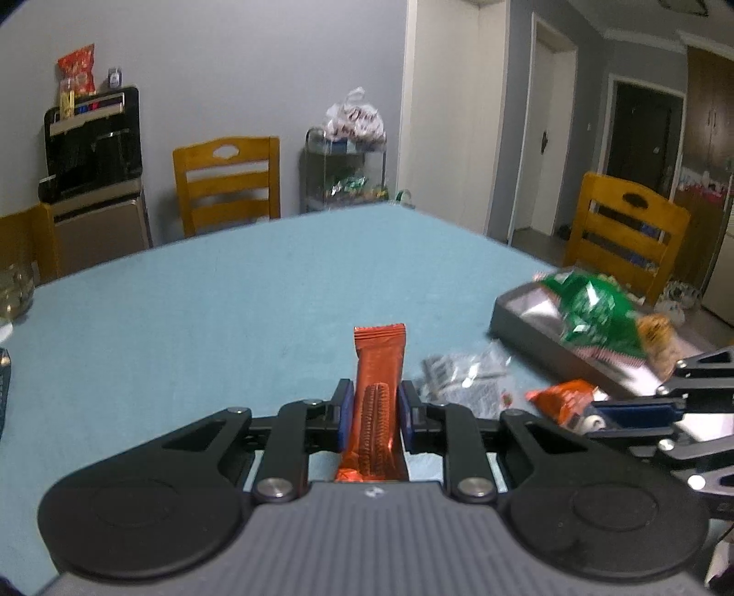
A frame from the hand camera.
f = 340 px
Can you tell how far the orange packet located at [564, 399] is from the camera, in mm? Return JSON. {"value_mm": 222}
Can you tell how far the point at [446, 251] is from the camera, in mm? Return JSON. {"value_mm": 540}
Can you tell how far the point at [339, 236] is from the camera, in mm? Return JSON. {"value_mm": 562}
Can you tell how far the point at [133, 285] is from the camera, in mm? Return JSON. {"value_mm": 394}
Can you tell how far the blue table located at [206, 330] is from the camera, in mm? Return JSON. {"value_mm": 323}
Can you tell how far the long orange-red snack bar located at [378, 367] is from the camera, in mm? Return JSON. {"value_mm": 167}
